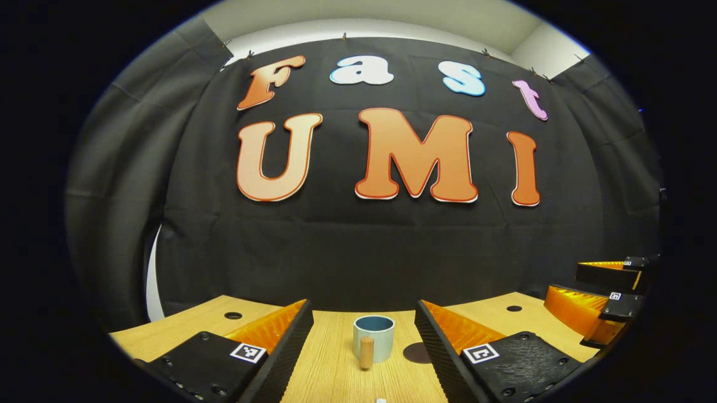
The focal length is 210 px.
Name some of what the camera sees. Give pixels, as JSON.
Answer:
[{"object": "cup", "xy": [373, 339]}]

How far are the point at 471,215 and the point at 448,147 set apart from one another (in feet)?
0.849

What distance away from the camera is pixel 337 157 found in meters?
0.604

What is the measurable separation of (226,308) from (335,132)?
795mm

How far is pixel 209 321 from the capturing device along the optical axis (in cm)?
38.0

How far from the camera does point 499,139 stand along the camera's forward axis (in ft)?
1.898

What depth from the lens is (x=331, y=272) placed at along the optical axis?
58.8 centimetres

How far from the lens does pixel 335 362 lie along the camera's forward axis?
307 mm

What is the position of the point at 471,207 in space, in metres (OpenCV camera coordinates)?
(0.363, 0.018, 0.576)

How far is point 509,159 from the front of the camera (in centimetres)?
57.5

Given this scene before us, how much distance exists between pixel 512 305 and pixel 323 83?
116.7cm

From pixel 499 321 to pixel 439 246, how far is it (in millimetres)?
362

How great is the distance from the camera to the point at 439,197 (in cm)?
58.1

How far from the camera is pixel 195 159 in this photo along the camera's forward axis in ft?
2.048

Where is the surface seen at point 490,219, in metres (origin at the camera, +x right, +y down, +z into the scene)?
(0.441, 0.062, 0.564)
